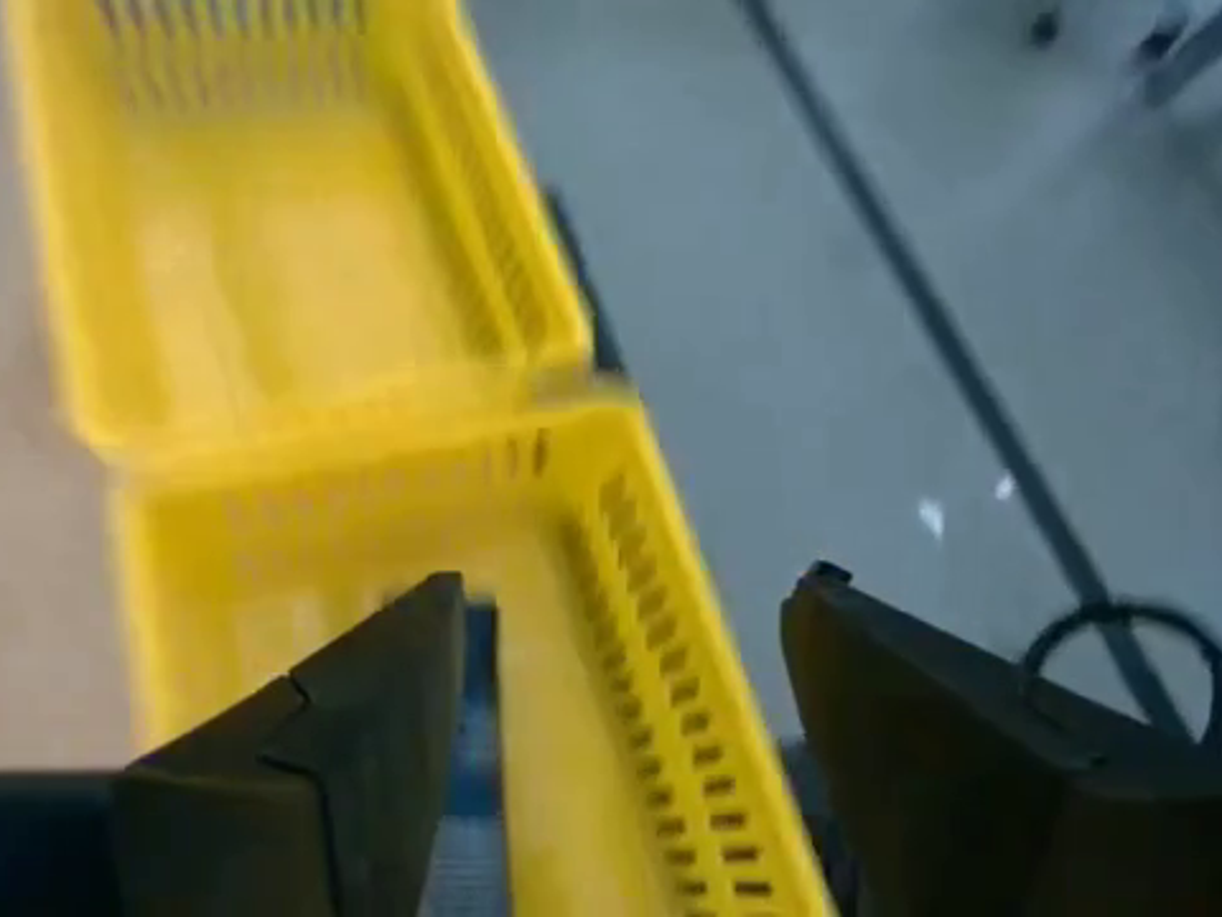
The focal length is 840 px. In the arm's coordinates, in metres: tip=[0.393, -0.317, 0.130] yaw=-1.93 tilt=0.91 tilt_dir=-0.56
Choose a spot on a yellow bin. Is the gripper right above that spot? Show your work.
Yellow bin: at (301, 255)
Going straight down, the gripper lands at: (474, 754)
Error right in the picture: about -0.059 m
Error up in the picture: about 0.143 m
Picture right, in the arm's axes = (cos(yaw), sin(yaw)) = (cos(-1.93), sin(-1.93)) = (-0.352, -0.936)
Picture up, in the arm's axes = (-sin(yaw), cos(yaw)) = (0.936, -0.352)
Move = error right * picture right + error up * picture up = -0.059 * (-0.352, -0.936) + 0.143 * (0.936, -0.352) = (0.155, 0.005) m
New position = tip + move = (0.393, -0.317) + (0.155, 0.005) = (0.548, -0.312) m
Distance to move = sqrt(0.155^2 + 0.005^2) = 0.155 m
Lined up (within 0.02 m)? 0.155 >= 0.02, so no
